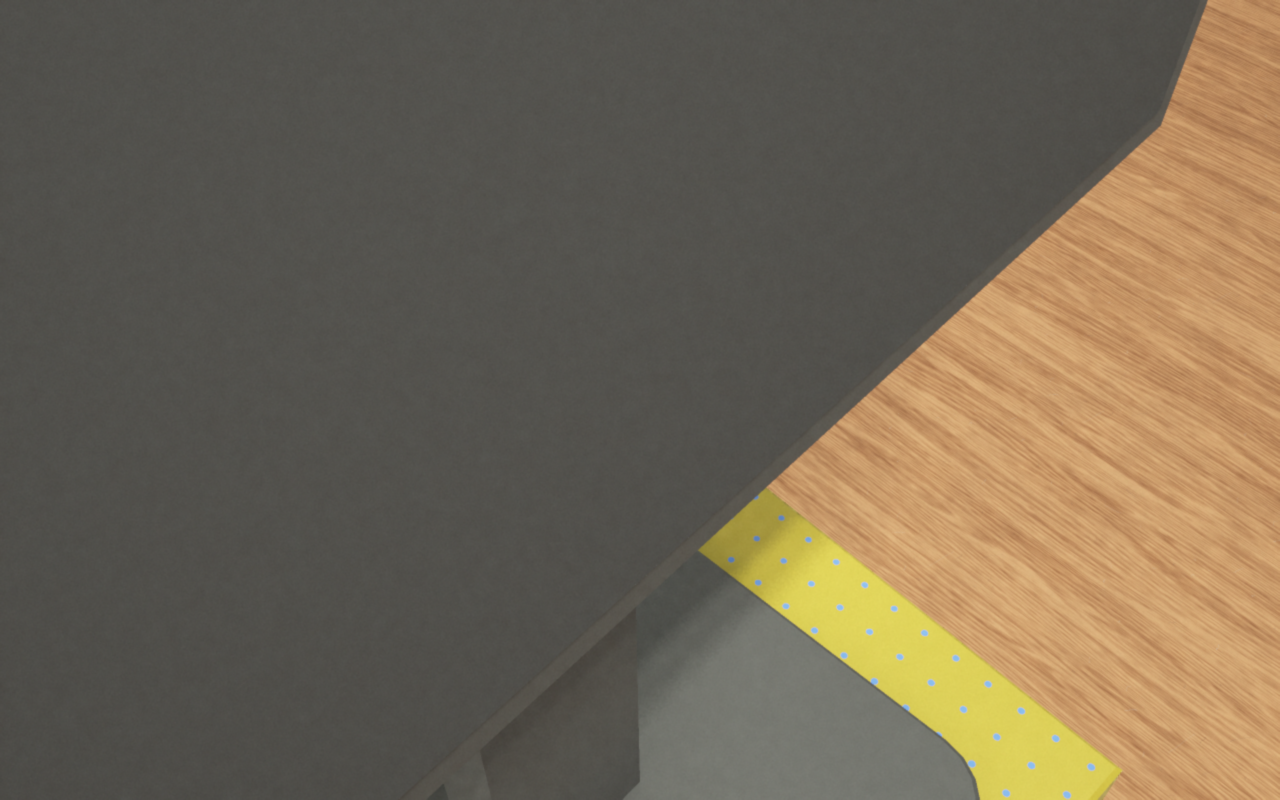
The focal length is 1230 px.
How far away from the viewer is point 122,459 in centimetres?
15.1

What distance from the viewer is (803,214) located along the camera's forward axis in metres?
0.254

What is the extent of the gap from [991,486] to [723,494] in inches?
51.19

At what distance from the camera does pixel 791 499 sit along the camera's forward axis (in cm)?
152.1

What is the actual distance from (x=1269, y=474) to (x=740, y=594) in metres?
1.317

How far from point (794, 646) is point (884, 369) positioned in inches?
5.42

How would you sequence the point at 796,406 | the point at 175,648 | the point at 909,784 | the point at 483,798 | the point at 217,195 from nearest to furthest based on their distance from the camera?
the point at 217,195
the point at 175,648
the point at 796,406
the point at 483,798
the point at 909,784

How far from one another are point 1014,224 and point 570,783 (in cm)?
20.8

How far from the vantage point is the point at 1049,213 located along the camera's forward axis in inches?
14.98

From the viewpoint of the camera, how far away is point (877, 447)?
1573 mm

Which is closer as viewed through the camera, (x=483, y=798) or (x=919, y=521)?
(x=483, y=798)

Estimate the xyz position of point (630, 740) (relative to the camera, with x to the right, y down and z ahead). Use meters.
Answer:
(-0.003, 0.105, 0.379)

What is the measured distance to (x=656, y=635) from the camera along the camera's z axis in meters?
0.444

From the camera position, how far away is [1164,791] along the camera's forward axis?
127.4 centimetres

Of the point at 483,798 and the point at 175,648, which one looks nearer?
the point at 175,648

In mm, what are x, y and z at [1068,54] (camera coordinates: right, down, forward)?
(111, -89, 319)

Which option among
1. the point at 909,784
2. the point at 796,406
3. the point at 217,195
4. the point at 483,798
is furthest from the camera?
the point at 909,784

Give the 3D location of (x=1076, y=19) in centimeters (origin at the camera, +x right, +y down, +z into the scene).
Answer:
(11.0, -9.5, 31.0)

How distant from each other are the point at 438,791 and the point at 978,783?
181mm

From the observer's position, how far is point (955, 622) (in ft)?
4.613

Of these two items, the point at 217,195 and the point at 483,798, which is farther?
the point at 483,798

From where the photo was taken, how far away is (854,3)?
0.224 meters

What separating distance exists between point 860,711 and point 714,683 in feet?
0.167
